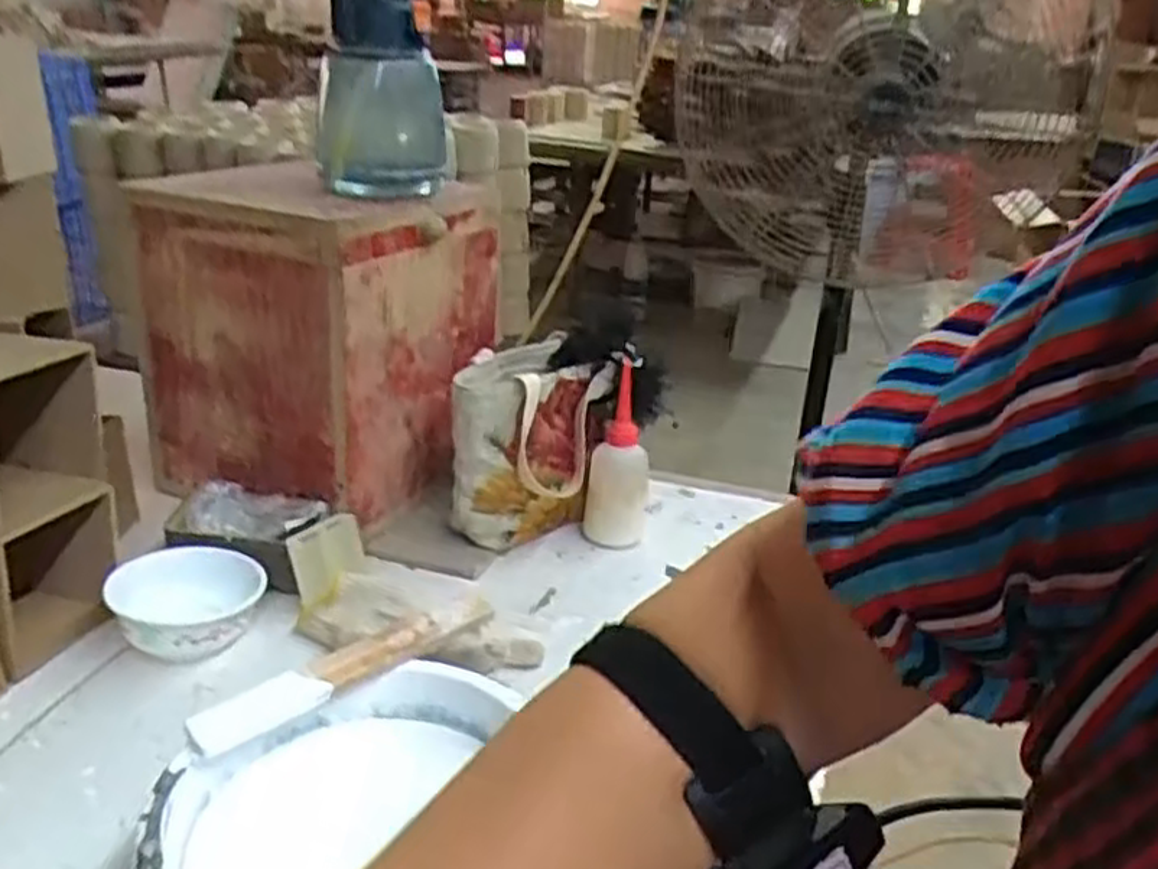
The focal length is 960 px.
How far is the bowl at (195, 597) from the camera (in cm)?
75.0
